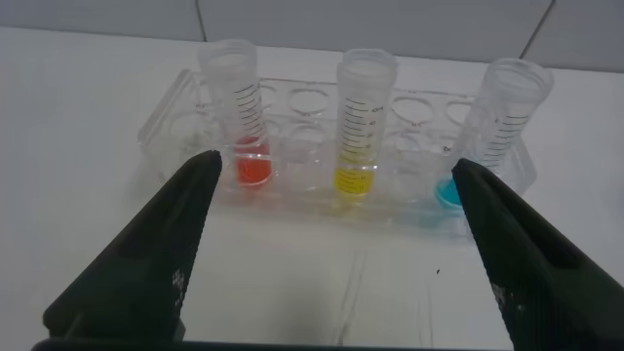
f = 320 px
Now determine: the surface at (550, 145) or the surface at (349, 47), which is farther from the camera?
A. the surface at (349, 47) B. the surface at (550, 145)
A

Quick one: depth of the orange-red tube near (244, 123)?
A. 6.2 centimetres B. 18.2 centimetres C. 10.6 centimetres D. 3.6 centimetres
B

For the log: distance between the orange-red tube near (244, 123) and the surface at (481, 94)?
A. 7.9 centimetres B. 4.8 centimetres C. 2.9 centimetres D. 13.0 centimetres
D

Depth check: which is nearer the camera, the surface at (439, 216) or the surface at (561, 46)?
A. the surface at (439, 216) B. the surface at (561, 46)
A

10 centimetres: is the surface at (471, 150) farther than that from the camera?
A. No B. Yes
B

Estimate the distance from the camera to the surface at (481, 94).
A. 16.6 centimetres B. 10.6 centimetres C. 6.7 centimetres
A

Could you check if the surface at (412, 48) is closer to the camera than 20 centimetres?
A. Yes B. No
B

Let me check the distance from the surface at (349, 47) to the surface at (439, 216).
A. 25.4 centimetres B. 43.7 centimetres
A

